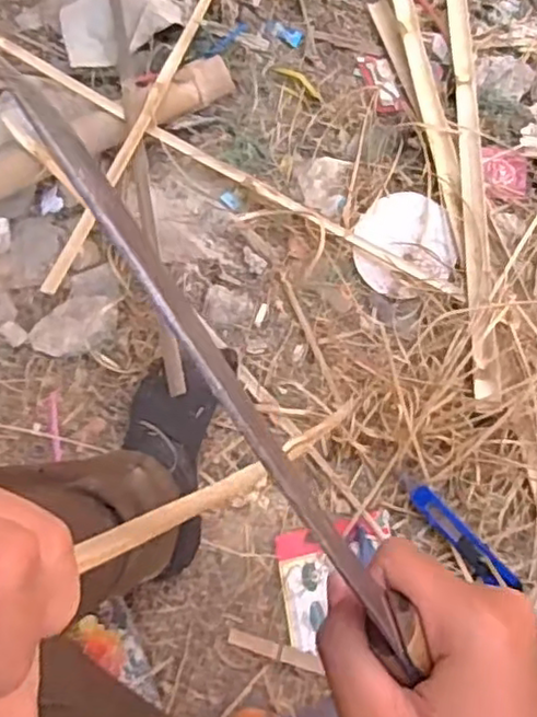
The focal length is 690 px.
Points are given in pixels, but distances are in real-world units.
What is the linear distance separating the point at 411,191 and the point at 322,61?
0.223 m

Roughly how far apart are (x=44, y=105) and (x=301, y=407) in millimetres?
497

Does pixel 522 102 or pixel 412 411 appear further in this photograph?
pixel 522 102

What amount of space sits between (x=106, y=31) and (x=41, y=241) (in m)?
0.288

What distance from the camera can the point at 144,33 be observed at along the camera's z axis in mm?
873

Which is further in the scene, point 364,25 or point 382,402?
point 364,25

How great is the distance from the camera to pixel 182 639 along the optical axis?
732 mm

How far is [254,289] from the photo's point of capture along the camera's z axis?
2.675ft

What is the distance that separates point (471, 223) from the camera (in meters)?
0.757

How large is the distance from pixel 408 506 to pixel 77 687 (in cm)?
43.4

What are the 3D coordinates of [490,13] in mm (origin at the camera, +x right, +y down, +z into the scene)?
(297, -463, 844)

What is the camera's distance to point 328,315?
0.787 m

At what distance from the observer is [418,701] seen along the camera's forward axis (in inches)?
10.81

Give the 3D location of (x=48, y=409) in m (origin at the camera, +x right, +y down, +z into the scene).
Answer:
(-0.229, 0.048, 0.811)

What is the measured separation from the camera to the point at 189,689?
2.334 feet

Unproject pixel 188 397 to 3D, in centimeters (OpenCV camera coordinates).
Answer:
(-7.4, 3.4, 72.6)

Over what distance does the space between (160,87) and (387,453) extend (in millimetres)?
502

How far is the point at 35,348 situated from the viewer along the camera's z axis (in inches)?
32.77

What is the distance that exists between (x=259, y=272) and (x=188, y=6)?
1.263ft

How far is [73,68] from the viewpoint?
895mm

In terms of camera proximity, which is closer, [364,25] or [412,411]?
[412,411]
